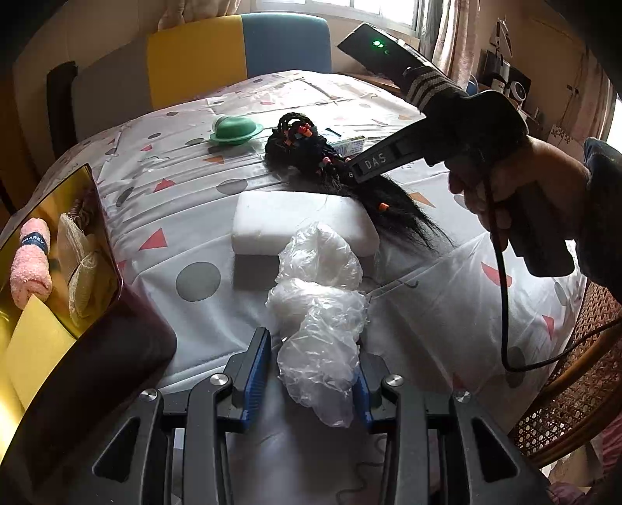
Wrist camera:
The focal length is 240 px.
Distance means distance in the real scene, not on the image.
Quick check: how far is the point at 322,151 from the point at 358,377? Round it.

Close to 20 cm.

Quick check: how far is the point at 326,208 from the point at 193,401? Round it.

Close to 15 cm.

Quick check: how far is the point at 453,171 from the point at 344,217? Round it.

Close to 8 cm.

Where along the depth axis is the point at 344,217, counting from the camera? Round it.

I'd say 16 cm.

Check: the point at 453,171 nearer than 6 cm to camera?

No

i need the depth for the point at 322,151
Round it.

Estimated at 21 cm.

